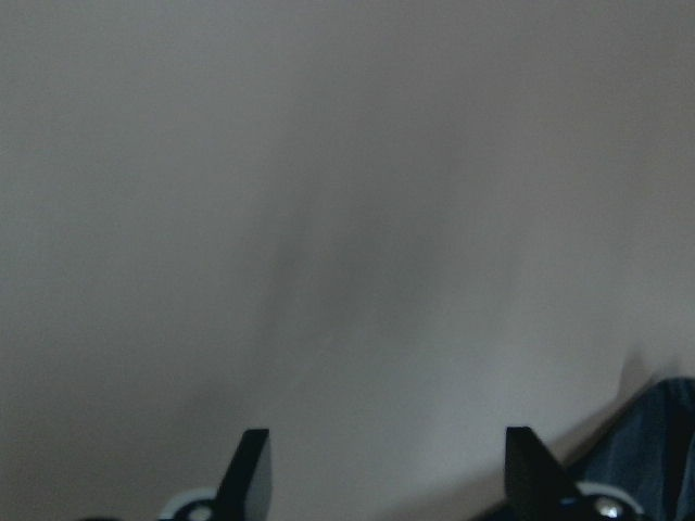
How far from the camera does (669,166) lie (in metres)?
0.362

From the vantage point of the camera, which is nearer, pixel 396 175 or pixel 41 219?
pixel 41 219

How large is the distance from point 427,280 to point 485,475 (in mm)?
109

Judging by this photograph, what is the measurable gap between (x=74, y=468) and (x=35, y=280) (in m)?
0.072

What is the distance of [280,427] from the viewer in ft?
0.729

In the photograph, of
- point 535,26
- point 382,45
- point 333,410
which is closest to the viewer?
point 333,410

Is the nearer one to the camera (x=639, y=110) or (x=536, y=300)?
(x=536, y=300)

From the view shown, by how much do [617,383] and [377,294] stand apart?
0.593 ft

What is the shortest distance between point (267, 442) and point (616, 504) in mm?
83

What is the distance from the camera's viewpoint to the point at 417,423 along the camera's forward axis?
0.254 m

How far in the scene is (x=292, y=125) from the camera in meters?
0.238

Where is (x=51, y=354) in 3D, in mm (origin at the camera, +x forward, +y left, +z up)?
(189, 111, -34)

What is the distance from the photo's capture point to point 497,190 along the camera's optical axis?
291mm

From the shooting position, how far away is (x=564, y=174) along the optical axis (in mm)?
315

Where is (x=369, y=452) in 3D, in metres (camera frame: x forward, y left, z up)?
(0.240, -0.010, -0.090)

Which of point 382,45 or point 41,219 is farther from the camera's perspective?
point 382,45

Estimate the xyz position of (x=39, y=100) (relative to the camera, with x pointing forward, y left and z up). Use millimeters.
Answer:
(196, 120, 64)

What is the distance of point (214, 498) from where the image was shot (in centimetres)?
10.8

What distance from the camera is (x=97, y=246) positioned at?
19.9cm

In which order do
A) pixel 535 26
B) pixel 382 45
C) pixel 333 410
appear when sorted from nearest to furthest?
pixel 333 410
pixel 382 45
pixel 535 26

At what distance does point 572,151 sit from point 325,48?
0.173 meters

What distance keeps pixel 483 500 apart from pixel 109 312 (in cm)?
20.7

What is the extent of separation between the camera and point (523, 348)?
29.0 cm
